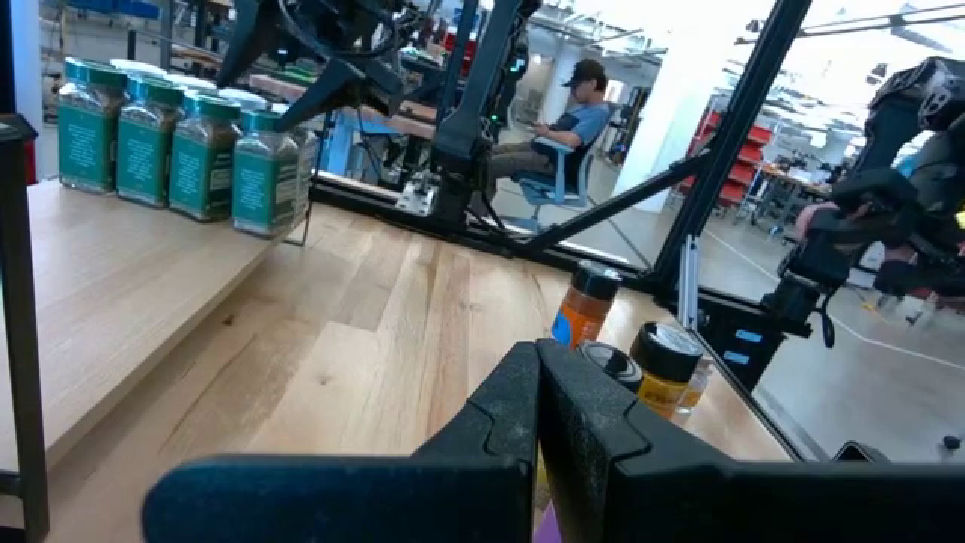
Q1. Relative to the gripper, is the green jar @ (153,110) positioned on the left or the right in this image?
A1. left

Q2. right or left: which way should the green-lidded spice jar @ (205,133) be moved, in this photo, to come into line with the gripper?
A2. right

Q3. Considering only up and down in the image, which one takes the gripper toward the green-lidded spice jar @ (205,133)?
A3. up

